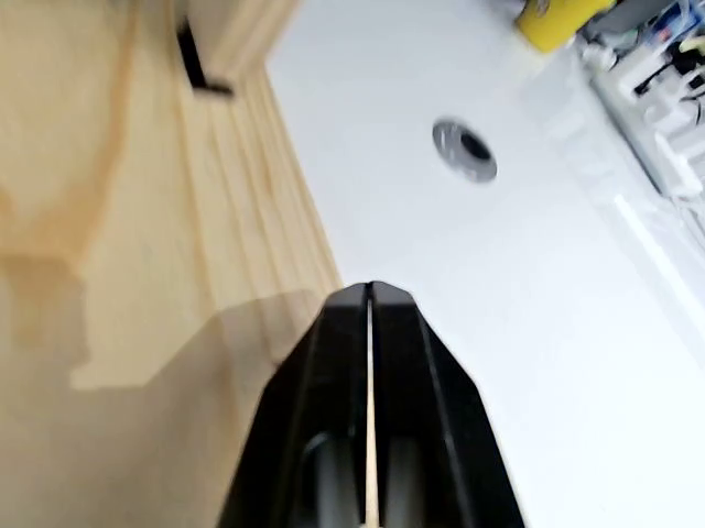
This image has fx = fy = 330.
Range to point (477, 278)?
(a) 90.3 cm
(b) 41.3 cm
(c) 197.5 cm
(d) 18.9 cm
d
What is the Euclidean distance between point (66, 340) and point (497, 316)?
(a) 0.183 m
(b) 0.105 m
a
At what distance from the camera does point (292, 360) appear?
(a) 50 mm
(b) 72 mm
b
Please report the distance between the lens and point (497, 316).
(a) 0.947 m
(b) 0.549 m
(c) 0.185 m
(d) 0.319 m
c
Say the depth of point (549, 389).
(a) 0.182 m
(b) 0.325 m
a
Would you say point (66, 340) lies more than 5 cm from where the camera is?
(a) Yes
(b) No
a
